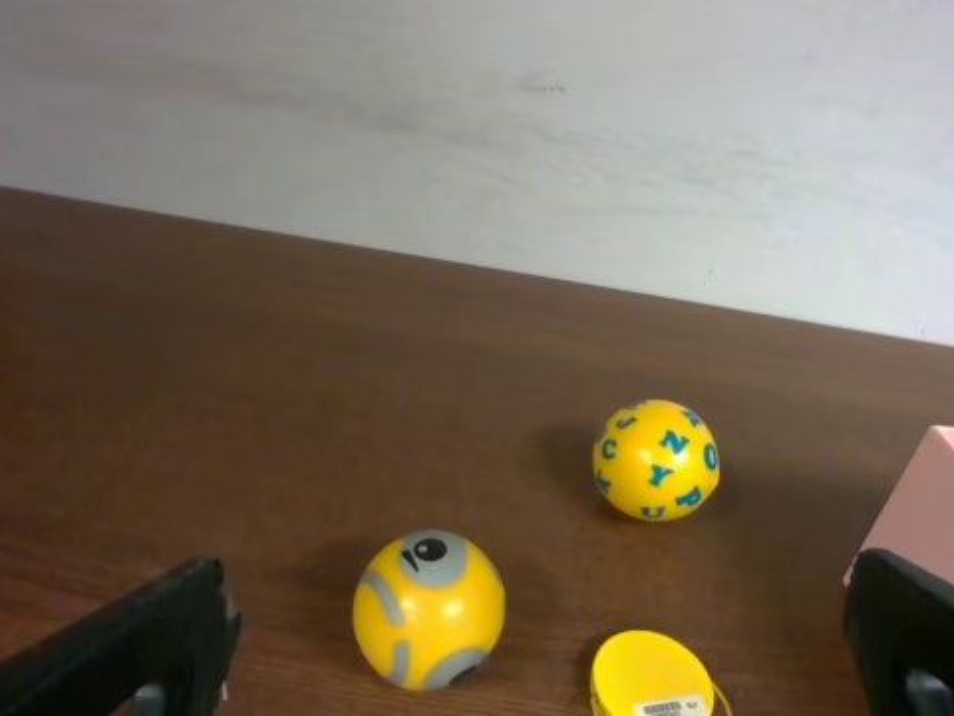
distance from fingertips to the yellow ball at x=656, y=464? Answer: 231 millimetres.
